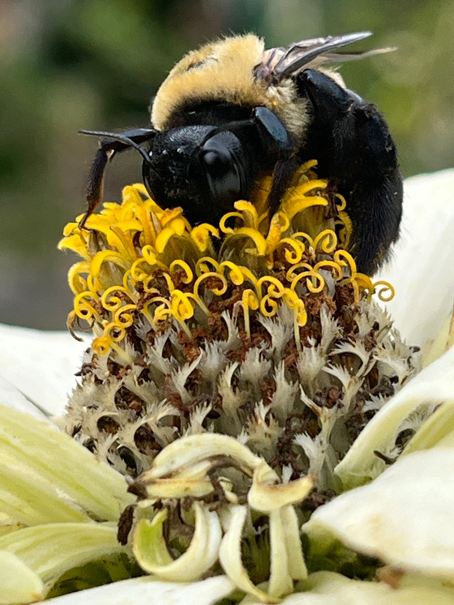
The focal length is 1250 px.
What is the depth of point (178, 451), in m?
0.065
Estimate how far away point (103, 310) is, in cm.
8.1
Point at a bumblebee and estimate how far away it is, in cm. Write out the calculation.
Pixel: (264, 136)
Edge pixels: (82, 131), (395, 153)
Span in pixels = √((395 − 82)² + (153 − 131)²) = 314 px
True span ≈ 1.9 cm
Depth = focal length × true span ÷ span in pixels = 1250 × 1.9 ÷ 314 = 7.6 cm
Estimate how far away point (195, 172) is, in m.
0.073
